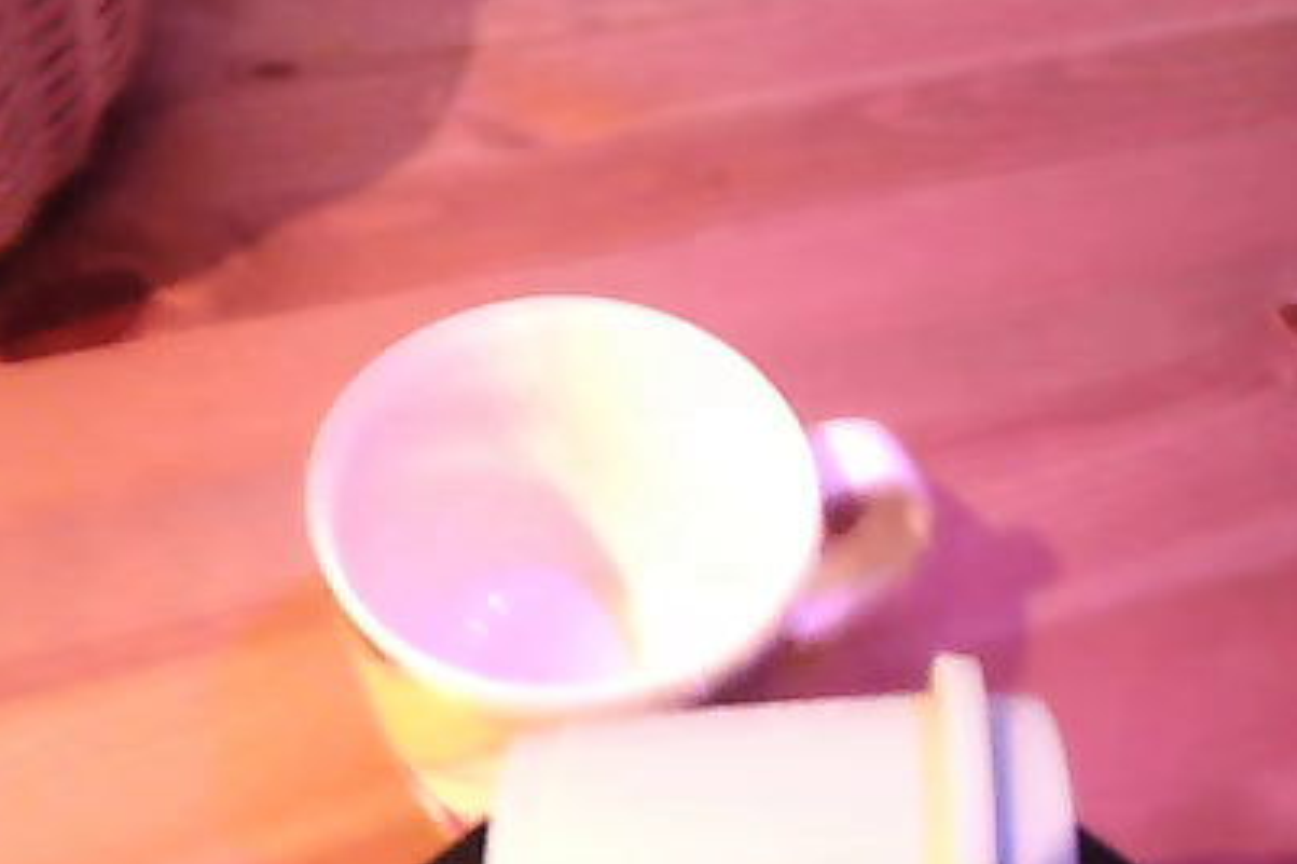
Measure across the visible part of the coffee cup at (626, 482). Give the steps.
Physical size ≈ 8.3 cm
Edge pixels: (350, 623), (786, 402)
Size in the image = √((786 − 350)² + (623 − 402)²) = 489 px
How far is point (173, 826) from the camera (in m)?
0.285
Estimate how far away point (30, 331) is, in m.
0.359
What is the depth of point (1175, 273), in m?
0.399
